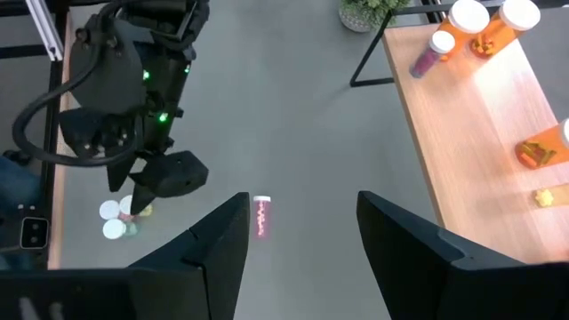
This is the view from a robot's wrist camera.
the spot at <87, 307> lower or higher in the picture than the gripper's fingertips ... Lower
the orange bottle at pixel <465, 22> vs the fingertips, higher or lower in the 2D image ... Higher
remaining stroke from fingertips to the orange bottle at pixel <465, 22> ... 0.271 m
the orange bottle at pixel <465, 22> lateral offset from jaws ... 0.202 m to the right
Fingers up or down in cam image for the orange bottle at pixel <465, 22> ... Up
